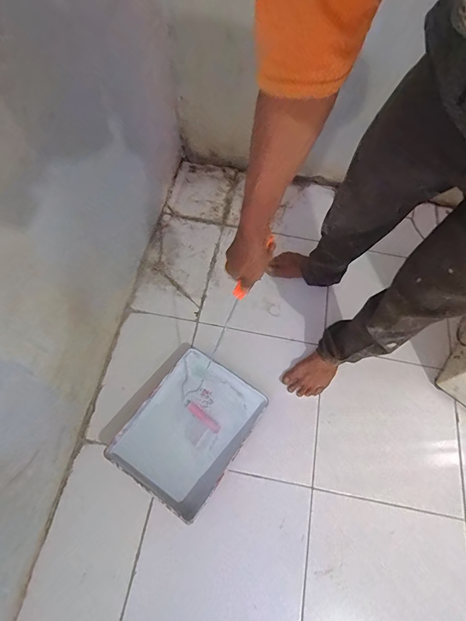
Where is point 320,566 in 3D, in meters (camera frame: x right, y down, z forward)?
(0.214, 0.625, 0.859)

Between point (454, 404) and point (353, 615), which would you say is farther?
point (454, 404)

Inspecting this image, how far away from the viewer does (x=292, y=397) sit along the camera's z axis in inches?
40.42

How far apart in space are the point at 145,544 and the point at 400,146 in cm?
101.4

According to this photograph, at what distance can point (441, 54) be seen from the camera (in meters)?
0.456

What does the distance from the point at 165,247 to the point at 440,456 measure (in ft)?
3.515

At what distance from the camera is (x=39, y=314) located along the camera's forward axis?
676 millimetres

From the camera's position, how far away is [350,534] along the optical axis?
0.907m

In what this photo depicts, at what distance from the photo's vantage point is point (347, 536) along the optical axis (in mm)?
903

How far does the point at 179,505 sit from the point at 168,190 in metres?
1.048

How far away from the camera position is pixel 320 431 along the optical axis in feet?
3.264

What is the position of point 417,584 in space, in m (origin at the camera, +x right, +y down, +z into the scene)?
(0.458, 0.680, 0.874)

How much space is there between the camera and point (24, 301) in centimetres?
62.4

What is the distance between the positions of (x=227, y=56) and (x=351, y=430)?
3.821ft

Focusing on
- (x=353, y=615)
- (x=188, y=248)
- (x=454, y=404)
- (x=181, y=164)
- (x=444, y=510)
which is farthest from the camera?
(x=181, y=164)

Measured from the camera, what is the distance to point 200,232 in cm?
126.9

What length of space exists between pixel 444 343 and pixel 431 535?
532 millimetres

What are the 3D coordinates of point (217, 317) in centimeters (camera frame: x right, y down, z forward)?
(-4.9, 2.2, 112.2)

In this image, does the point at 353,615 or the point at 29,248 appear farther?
the point at 353,615

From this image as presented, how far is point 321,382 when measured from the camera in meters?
1.030

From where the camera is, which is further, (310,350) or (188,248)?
(188,248)

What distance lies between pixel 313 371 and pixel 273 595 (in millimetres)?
546

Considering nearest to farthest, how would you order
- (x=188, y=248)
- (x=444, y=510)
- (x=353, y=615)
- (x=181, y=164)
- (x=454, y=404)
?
(x=353, y=615), (x=444, y=510), (x=454, y=404), (x=188, y=248), (x=181, y=164)
